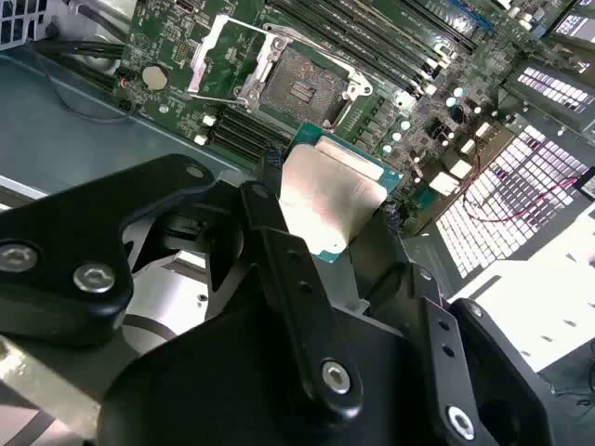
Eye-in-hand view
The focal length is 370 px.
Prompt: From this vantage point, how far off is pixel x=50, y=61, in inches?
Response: The distance from the camera to pixel x=50, y=61 is 12.4 inches.

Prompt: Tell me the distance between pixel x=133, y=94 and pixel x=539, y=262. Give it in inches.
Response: The vector from pixel x=133, y=94 to pixel x=539, y=262 has a length of 13.1 inches.

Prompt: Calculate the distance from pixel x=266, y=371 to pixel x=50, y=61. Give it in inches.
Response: Going straight from pixel x=266, y=371 to pixel x=50, y=61 covers 14.3 inches.

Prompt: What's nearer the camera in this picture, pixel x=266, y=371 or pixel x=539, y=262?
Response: Pixel x=266, y=371 and pixel x=539, y=262 differ in depth, and the closer of them is pixel x=266, y=371.

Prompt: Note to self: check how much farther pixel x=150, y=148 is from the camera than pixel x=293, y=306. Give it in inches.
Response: The range offset of pixel x=150, y=148 beyond pixel x=293, y=306 is 9.2 inches.

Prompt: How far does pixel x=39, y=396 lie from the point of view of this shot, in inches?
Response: The camera is separated from pixel x=39, y=396 by 2.3 inches.

